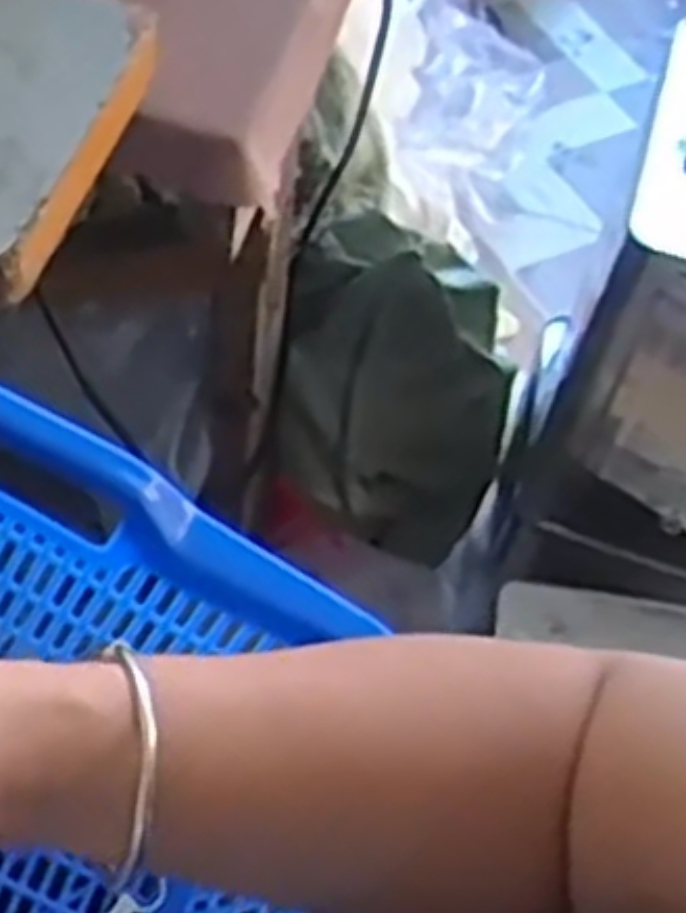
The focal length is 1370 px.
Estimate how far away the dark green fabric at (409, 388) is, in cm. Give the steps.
Edge pixels: (393, 221), (393, 557)
Real size ≈ 28.1 cm
Size in the image = 557 - 221 = 336 px
Distance from the camera = focal length * real size / size in the image = 1370 * 28.1 / 336 = 114.6 cm
